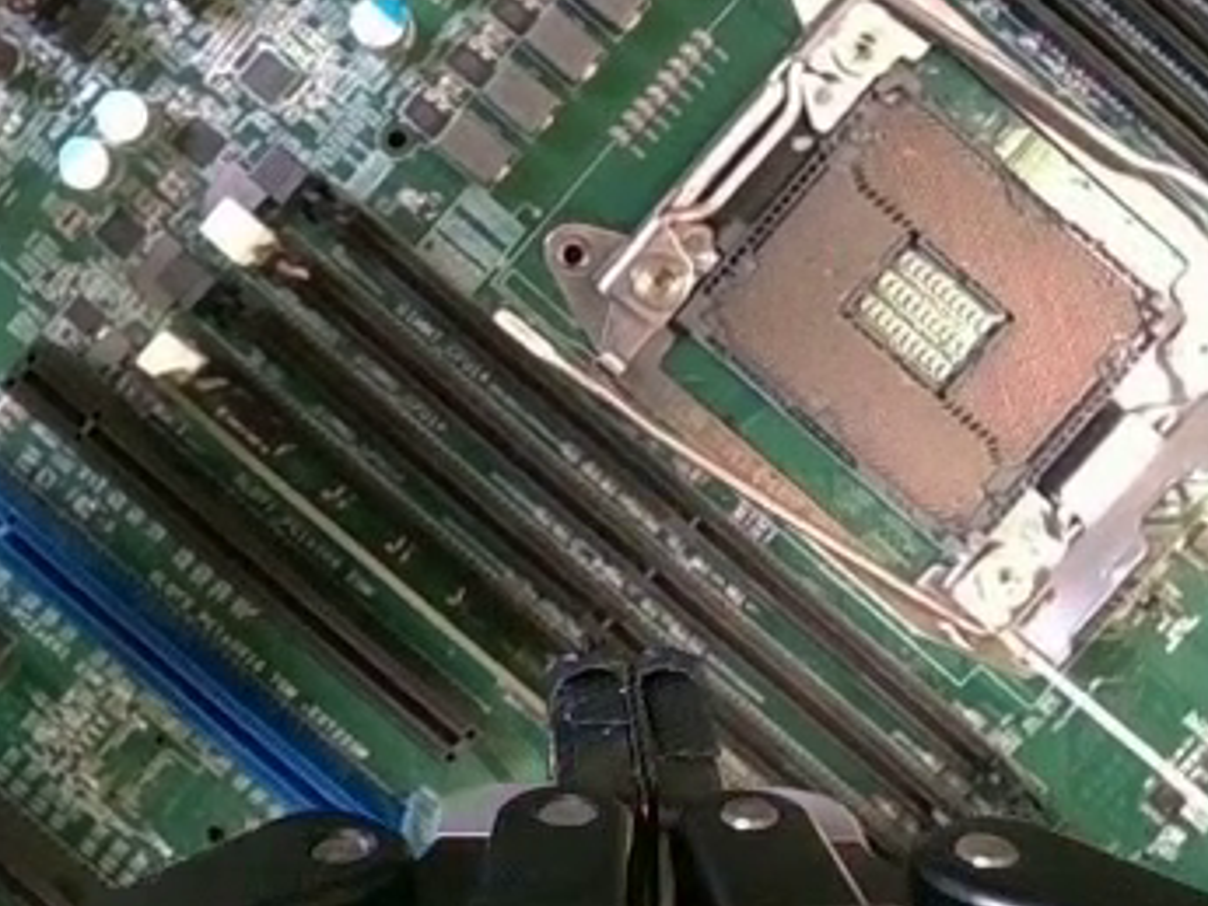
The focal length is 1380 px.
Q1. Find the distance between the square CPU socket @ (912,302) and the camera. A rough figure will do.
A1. about 212 mm

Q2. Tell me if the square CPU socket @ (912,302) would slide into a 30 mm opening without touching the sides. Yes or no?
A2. no

